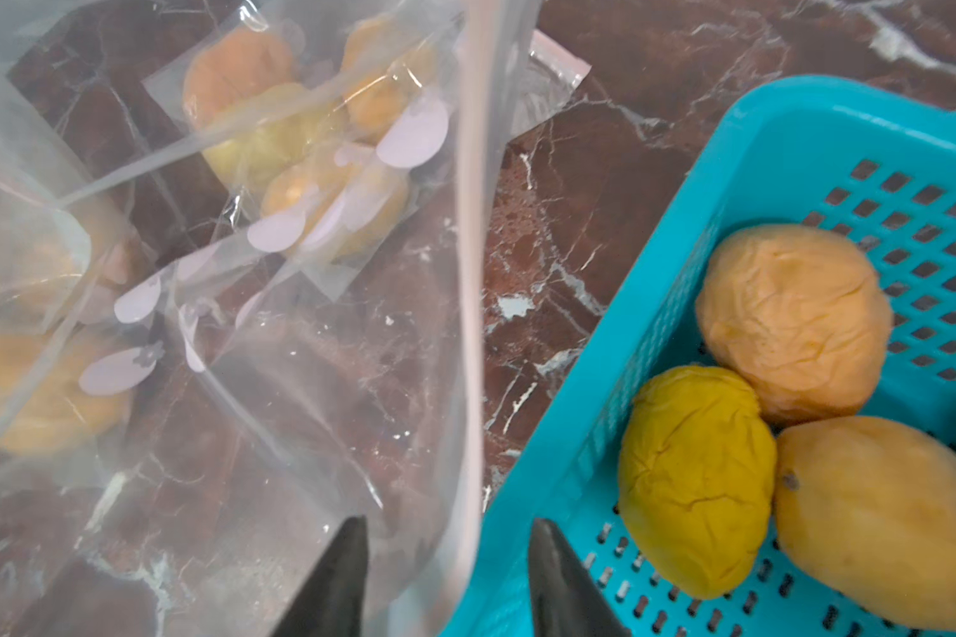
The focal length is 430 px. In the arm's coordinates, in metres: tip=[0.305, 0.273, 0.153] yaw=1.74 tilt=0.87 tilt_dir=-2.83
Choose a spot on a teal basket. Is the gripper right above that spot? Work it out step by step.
Teal basket: pixel (942, 187)
Where the gripper would land: (466, 524)
Offset right in the image ≈ 0.171 m
Offset up in the image ≈ 0.105 m
Image right, in the arm's axes = (cos(yaw), sin(yaw)) = (cos(1.74), sin(1.74)) = (-0.168, 0.986)
Image up, in the arm's axes = (-sin(yaw), cos(yaw)) = (-0.986, -0.168)
Move = offset right * image right + offset up * image up = 0.171 * (-0.168, 0.986) + 0.105 * (-0.986, -0.168) = (-0.132, 0.151) m
New position = tip + move = (0.305, 0.273) + (-0.132, 0.151) = (0.173, 0.424) m
Length of the move = sqrt((-0.132)^2 + 0.151^2) = 0.201 m
Lined up (within 0.02 m)? 0.201 >= 0.02, so no
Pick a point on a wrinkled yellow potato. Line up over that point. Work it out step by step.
Wrinkled yellow potato: pixel (697, 454)
Where the gripper would land: (466, 524)
Offset right in the image ≈ 0.086 m
Offset up in the image ≈ 0.022 m
Image right, in the arm's axes = (cos(yaw), sin(yaw)) = (cos(1.74), sin(1.74)) = (-0.168, 0.986)
Image up, in the arm's axes = (-sin(yaw), cos(yaw)) = (-0.986, -0.168)
Move = offset right * image right + offset up * image up = 0.086 * (-0.168, 0.986) + 0.022 * (-0.986, -0.168) = (-0.036, 0.081) m
New position = tip + move = (0.305, 0.273) + (-0.036, 0.081) = (0.269, 0.354) m
Length of the move = sqrt((-0.036)^2 + 0.081^2) = 0.089 m
Lined up already (within 0.02 m)? 0.089 >= 0.02, so no
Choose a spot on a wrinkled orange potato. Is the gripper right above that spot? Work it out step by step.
Wrinkled orange potato: pixel (790, 303)
Where the gripper would land: (466, 524)
Offset right in the image ≈ 0.125 m
Offset up in the image ≈ 0.074 m
Image right, in the arm's axes = (cos(yaw), sin(yaw)) = (cos(1.74), sin(1.74)) = (-0.168, 0.986)
Image up, in the arm's axes = (-sin(yaw), cos(yaw)) = (-0.986, -0.168)
Move = offset right * image right + offset up * image up = 0.125 * (-0.168, 0.986) + 0.074 * (-0.986, -0.168) = (-0.094, 0.111) m
New position = tip + move = (0.305, 0.273) + (-0.094, 0.111) = (0.211, 0.384) m
Length of the move = sqrt((-0.094)^2 + 0.111^2) = 0.145 m
Lined up (within 0.02 m)? 0.145 >= 0.02, so no
